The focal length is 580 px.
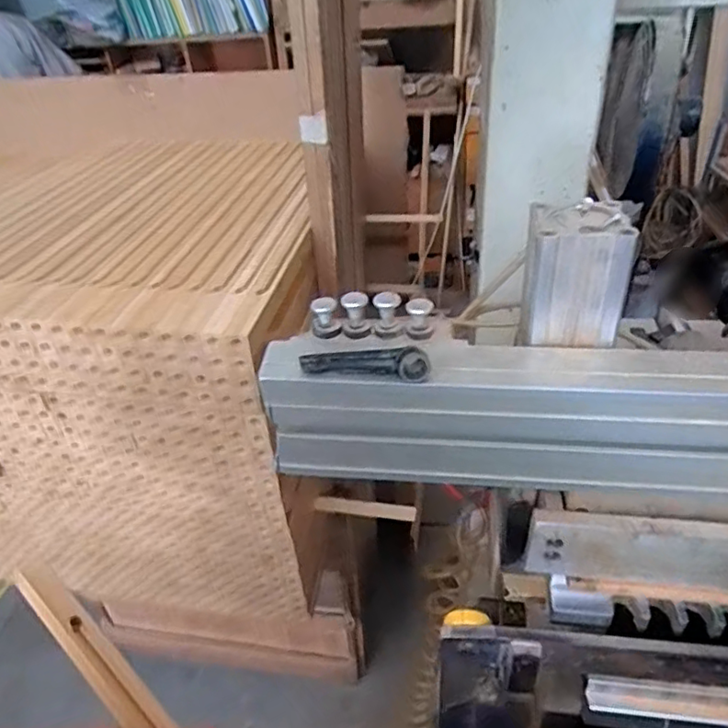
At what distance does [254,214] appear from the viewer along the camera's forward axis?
83.1 cm

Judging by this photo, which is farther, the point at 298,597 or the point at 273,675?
the point at 273,675

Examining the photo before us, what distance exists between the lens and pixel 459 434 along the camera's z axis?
429 mm

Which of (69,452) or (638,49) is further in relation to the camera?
(638,49)

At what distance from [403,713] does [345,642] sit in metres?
0.221

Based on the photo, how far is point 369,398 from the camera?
42.1 centimetres

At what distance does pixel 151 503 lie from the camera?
2.579ft

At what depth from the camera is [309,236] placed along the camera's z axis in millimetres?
752

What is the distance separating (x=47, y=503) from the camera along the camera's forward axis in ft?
2.773

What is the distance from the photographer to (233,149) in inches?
45.90

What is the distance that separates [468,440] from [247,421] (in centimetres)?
28.7

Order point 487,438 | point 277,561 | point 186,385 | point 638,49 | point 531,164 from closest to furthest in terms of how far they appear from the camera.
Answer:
1. point 487,438
2. point 186,385
3. point 531,164
4. point 277,561
5. point 638,49

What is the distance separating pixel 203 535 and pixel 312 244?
43.2 cm

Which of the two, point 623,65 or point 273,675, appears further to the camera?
point 623,65

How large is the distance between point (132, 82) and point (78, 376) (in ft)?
2.938

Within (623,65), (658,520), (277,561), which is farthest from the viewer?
(623,65)

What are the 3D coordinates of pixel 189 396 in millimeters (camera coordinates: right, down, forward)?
(-189, 35, 630)

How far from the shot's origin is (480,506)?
0.958 m

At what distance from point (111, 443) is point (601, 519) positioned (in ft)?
1.842

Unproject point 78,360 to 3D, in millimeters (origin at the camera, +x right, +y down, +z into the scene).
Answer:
(-311, -4, 633)

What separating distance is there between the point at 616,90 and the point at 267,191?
1.934 meters

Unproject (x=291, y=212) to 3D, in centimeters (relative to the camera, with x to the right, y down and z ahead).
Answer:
(-10.2, -21.3, 81.7)

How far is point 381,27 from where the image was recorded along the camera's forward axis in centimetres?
250.0
